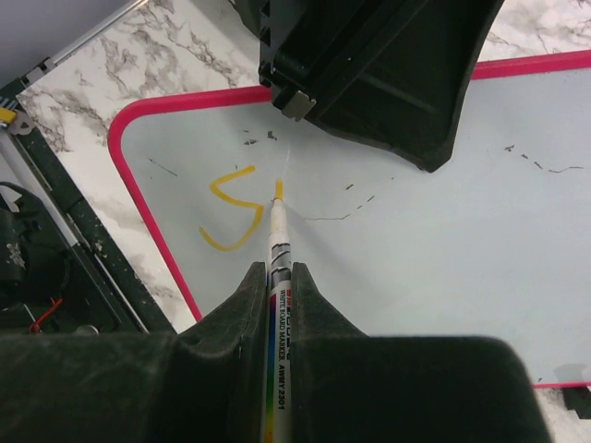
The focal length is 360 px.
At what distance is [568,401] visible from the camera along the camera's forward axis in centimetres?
33.4

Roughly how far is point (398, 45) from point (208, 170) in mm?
100

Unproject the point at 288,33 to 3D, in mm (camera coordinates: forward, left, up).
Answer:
(93, 2, 49)

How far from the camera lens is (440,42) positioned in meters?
0.118

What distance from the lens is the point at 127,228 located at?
41.3 centimetres

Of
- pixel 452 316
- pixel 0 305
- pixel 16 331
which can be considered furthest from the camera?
pixel 16 331

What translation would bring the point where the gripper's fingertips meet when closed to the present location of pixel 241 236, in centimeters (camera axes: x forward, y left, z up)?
(5.4, 2.6, 1.2)

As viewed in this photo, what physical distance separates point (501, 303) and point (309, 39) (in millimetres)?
229

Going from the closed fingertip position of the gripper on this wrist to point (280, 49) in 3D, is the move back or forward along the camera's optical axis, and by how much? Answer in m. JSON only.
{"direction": "back", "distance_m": 0.053}

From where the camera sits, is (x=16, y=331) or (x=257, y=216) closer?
(x=257, y=216)

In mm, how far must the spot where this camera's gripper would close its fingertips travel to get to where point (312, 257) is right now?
67

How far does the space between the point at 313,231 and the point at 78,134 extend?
0.388m

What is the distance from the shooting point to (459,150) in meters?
0.167

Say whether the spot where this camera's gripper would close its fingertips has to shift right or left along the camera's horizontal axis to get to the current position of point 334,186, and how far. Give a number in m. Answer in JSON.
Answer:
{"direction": "right", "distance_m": 0.024}

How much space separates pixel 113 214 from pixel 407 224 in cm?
35.2

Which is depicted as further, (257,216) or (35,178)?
(35,178)

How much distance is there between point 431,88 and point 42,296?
422 millimetres

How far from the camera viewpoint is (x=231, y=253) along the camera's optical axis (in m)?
0.211

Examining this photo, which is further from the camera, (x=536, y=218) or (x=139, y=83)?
(x=139, y=83)

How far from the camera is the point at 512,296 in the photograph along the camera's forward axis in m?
0.241

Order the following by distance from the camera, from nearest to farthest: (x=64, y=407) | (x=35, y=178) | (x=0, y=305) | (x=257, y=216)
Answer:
(x=64, y=407) < (x=257, y=216) < (x=0, y=305) < (x=35, y=178)

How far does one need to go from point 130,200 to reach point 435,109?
376 millimetres

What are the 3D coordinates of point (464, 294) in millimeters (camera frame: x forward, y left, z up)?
(240, -111, -47)

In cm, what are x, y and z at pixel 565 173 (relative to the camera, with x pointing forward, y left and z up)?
(17.5, -13.0, 2.4)

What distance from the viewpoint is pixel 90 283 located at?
0.402 metres

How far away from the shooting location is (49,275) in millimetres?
374

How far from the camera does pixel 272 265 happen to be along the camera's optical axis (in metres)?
0.138
